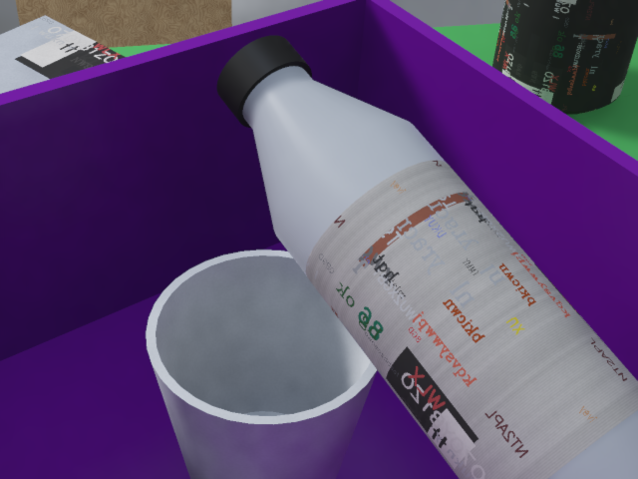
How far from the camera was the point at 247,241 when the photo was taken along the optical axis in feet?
1.452

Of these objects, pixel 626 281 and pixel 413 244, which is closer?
pixel 413 244

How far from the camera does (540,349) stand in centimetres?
25.3

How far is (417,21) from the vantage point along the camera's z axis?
0.385 metres

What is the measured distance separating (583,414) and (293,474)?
0.104 meters

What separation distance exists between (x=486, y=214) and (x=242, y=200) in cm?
16.6

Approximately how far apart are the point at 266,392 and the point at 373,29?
0.516 feet

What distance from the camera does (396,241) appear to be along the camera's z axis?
0.268 meters

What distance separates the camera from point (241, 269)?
338 millimetres

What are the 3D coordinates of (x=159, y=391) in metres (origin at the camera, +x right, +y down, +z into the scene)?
(-0.064, 0.061, 0.384)

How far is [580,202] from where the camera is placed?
33.9 cm

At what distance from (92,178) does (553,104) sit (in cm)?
29.3

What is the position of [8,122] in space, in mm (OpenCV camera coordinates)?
(-107, -41, 331)

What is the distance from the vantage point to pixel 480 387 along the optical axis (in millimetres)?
252

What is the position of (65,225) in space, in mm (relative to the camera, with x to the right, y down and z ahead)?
(-99, -6, 372)

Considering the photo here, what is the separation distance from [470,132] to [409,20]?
0.053 meters

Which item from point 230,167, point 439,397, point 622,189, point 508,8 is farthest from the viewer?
point 508,8

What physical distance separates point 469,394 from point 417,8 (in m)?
2.432

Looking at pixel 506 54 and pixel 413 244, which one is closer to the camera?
pixel 413 244

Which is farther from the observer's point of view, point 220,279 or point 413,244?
point 220,279

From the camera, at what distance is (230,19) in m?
1.927

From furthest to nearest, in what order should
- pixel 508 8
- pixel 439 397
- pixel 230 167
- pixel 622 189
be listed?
pixel 508 8
pixel 230 167
pixel 622 189
pixel 439 397

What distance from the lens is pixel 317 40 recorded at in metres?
0.396
